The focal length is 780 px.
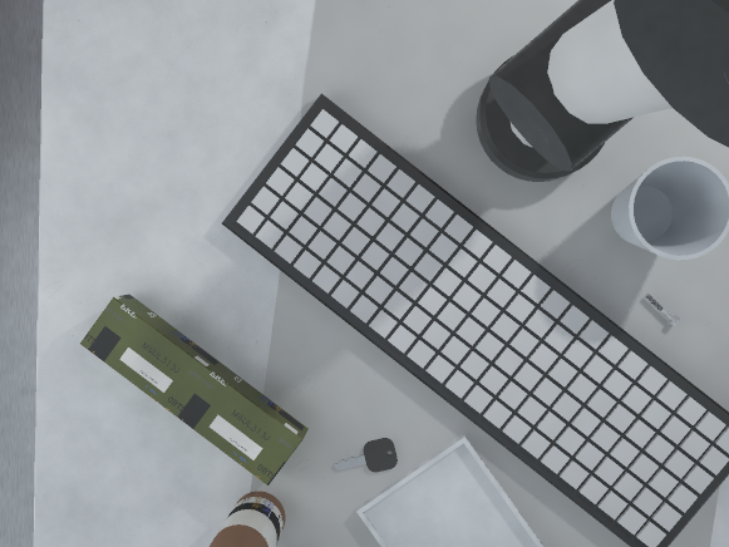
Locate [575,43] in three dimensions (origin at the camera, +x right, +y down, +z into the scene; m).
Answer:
(0.106, -0.116, 0.393)

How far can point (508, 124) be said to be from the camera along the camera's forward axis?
1.913 feet

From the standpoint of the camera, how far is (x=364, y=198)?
60.7 cm

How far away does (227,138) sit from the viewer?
62.9 cm

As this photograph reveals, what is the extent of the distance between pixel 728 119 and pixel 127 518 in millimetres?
559

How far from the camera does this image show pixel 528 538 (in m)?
0.624

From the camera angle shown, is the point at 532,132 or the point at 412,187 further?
the point at 412,187

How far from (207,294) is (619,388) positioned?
33.5 centimetres

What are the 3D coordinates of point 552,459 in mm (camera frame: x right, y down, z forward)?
(147, 145, 607)

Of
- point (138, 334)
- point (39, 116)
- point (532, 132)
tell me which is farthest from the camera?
point (39, 116)

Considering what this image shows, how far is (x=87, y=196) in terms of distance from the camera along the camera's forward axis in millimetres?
635

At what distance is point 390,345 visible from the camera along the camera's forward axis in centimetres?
61.3

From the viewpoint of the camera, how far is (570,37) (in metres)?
0.409

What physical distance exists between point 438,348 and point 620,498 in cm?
18.3

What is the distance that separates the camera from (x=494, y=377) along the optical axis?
23.91 inches

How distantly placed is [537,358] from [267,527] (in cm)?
24.2

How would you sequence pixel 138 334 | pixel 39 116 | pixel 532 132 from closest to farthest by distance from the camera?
1. pixel 532 132
2. pixel 138 334
3. pixel 39 116

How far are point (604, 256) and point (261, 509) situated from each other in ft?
1.093

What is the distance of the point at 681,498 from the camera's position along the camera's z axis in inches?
23.78

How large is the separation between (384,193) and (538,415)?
0.211 m

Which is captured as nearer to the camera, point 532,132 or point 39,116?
point 532,132

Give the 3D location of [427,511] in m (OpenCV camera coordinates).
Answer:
(0.051, 0.192, 0.627)

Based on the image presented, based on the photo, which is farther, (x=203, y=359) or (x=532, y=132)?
(x=203, y=359)
